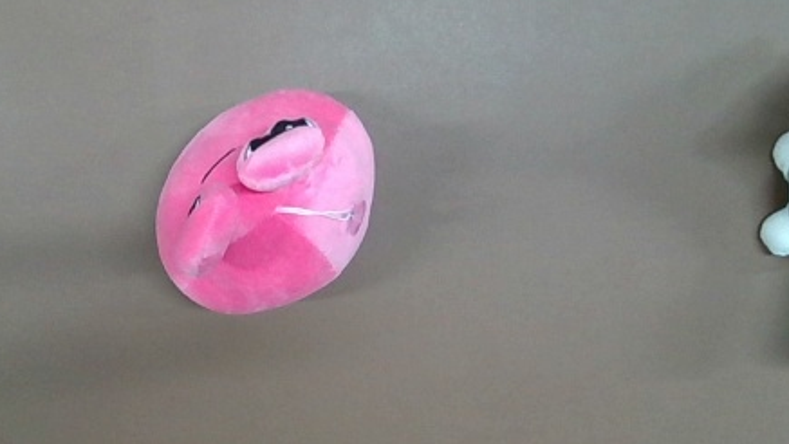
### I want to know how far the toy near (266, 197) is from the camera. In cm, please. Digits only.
45.5

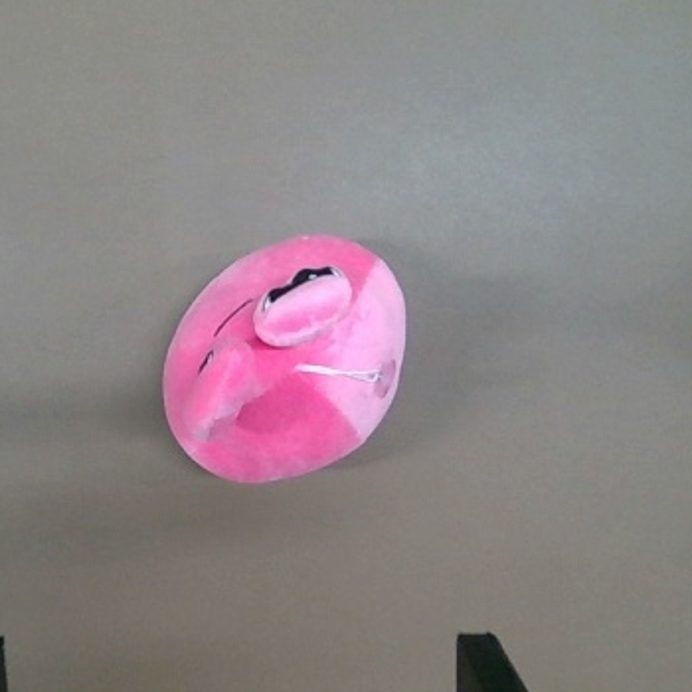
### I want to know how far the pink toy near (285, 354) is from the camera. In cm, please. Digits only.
44.9

